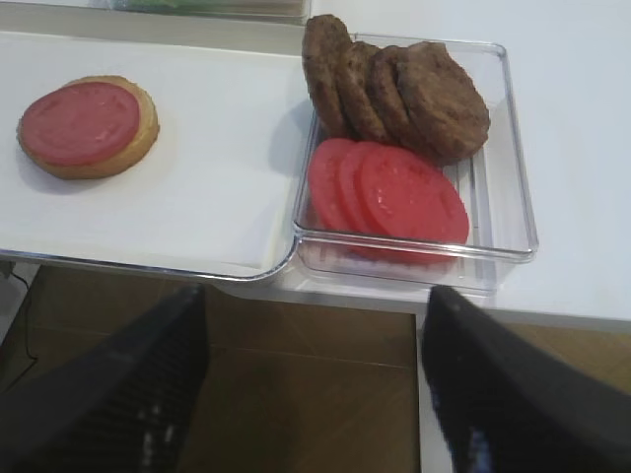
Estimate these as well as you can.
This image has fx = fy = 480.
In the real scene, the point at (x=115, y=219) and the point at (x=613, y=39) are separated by 0.461 metres, point to point.
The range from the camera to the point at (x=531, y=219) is 0.273 metres.
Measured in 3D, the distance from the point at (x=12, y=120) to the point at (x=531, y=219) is 0.382 metres.
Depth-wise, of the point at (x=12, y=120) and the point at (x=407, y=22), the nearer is the point at (x=12, y=120).
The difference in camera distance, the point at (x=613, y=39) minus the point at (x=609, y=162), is 0.090 metres.
